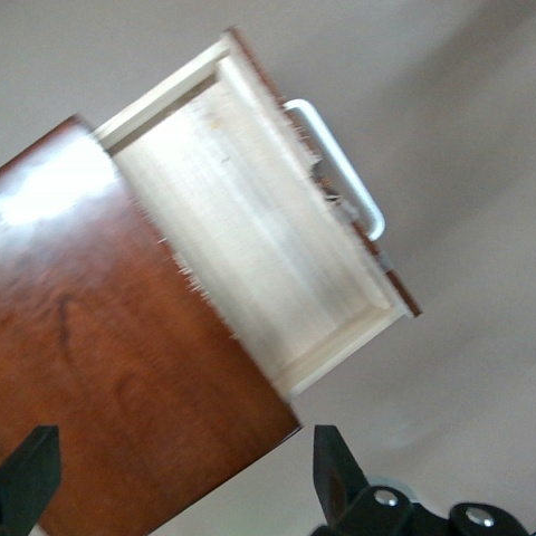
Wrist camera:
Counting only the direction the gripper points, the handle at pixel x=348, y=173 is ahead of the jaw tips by 27.6 centimeters.
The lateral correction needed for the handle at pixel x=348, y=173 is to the right.
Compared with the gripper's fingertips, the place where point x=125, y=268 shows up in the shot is higher.
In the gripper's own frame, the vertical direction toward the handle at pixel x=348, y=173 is up.
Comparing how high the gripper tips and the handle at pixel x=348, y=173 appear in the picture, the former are lower.
